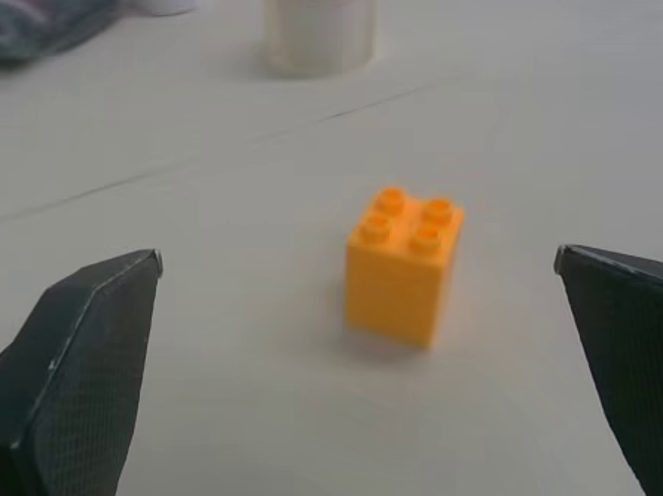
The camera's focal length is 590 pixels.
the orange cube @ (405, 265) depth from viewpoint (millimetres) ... 181
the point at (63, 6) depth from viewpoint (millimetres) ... 394
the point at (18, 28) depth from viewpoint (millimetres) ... 389
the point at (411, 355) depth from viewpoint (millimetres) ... 191
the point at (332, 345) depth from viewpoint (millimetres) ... 194
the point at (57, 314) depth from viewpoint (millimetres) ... 69
